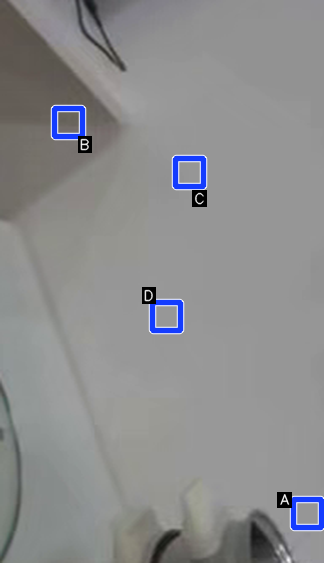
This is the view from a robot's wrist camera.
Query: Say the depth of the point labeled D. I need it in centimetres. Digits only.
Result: 73.9
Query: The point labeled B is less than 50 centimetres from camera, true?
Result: Nope.
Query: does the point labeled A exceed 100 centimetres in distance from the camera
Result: Nope.
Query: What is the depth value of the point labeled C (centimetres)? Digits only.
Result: 75.4
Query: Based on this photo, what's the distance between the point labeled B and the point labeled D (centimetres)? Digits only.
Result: 31.3
